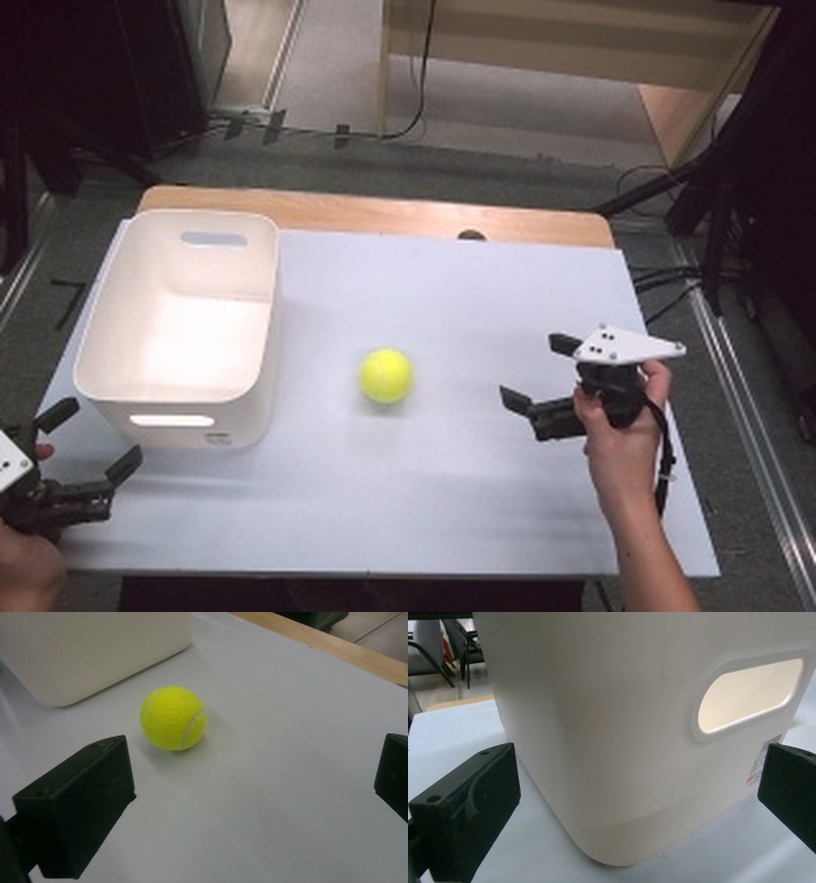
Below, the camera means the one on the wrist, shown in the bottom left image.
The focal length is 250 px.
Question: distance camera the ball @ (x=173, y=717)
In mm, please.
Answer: approximately 226 mm

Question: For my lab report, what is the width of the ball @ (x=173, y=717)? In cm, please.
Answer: approximately 6.3 cm

